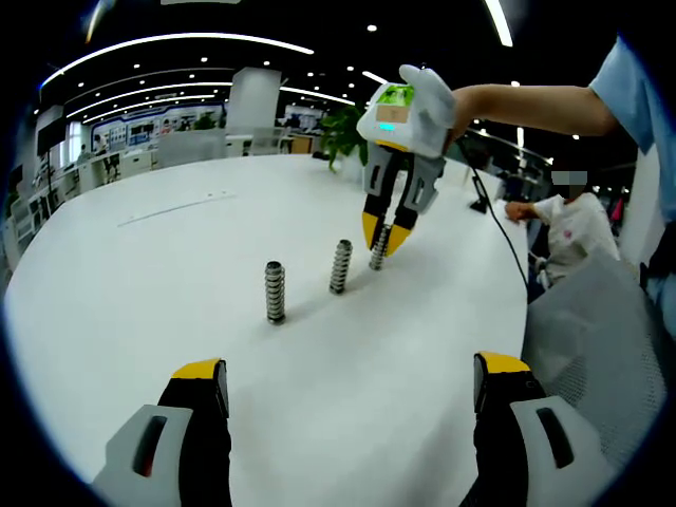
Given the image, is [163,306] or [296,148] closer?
[163,306]

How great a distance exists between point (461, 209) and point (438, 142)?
64.0 centimetres

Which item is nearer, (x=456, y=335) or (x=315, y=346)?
(x=315, y=346)

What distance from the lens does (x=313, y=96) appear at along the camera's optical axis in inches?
201.27

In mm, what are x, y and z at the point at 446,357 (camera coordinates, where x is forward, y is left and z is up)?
(181, -93, -95)

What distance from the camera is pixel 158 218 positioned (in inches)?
12.22

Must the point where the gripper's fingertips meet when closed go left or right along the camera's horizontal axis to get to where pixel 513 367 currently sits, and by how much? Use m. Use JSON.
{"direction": "right", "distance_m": 0.076}

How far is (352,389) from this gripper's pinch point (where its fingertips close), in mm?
50

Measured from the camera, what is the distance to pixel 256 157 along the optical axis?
3.076 ft

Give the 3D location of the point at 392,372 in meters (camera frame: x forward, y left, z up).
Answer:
(0.163, -0.037, -0.094)

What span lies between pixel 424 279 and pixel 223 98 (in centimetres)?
681.7

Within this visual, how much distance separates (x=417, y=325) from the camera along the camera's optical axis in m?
0.214

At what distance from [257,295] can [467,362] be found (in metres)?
0.219

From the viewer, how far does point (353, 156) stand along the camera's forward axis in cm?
66.8

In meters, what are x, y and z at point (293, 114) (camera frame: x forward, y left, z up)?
(5.152, 1.497, 3.912)

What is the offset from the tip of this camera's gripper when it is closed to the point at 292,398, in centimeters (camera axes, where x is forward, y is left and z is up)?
(1.5, 4.2, -4.1)

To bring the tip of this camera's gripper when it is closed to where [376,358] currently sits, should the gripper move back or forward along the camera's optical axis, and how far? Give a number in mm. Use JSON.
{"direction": "forward", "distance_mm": 58}

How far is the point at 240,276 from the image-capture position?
231 millimetres

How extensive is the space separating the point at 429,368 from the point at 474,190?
1399 millimetres

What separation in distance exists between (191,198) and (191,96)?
6.663 metres

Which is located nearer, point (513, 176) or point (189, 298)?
point (189, 298)

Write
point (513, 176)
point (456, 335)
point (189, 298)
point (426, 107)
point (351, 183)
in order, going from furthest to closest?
1. point (513, 176)
2. point (351, 183)
3. point (456, 335)
4. point (189, 298)
5. point (426, 107)

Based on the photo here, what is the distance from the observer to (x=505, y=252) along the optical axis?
441 millimetres

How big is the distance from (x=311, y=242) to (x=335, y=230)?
6.1 centimetres

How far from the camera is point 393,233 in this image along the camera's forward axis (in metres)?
0.252

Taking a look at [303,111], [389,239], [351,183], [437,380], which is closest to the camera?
[437,380]

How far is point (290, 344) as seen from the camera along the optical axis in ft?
0.564
